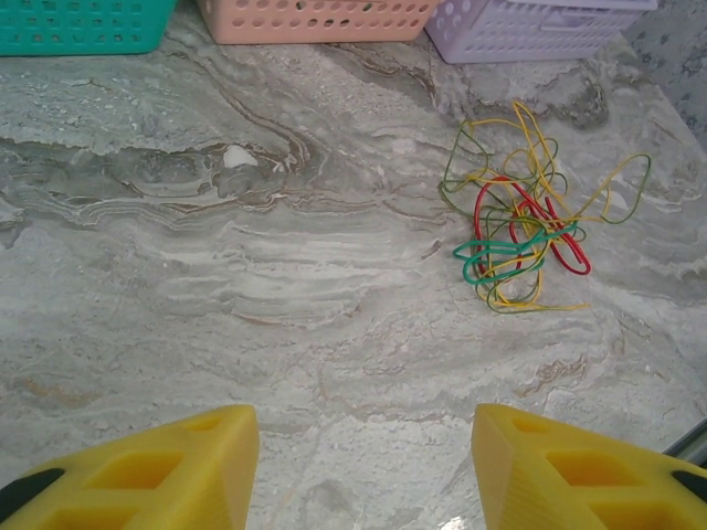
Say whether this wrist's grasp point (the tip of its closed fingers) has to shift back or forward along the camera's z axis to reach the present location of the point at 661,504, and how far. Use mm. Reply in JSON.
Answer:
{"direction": "back", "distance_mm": 36}

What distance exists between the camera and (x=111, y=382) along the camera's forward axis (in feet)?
0.681

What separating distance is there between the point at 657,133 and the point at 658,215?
0.456 ft

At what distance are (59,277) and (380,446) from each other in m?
0.192

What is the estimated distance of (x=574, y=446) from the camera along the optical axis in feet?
0.232

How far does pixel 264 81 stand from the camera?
1.054 ft

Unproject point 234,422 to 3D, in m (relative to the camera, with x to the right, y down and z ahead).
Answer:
(-0.023, 0.029, 0.080)

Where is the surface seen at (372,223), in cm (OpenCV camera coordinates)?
(1.0, -2.9, 30.4)

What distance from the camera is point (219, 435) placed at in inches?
2.96

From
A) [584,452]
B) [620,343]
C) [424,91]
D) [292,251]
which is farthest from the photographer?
[424,91]

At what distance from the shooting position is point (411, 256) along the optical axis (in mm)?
305

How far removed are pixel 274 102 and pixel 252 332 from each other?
0.174 metres

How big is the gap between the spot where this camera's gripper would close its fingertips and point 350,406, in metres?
0.160

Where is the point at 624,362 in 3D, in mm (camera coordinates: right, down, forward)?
(211, 77, 340)

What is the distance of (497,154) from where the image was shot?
0.387 metres

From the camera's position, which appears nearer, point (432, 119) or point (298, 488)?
point (298, 488)

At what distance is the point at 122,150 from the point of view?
0.846ft

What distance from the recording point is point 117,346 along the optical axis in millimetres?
215

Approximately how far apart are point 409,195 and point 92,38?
227 millimetres

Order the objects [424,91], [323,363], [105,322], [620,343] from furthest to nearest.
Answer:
[424,91], [620,343], [323,363], [105,322]

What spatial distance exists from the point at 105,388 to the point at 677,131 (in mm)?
658

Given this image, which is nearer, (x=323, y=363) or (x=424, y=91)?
(x=323, y=363)

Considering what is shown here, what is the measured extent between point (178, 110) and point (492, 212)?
0.245 metres

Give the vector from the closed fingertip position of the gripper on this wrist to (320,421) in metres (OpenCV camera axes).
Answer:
(-0.022, 0.050, 0.144)

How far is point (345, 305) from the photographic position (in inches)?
10.66

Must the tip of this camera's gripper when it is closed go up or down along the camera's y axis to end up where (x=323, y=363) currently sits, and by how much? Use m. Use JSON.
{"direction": "down", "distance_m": 0.022}

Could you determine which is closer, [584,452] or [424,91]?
[584,452]
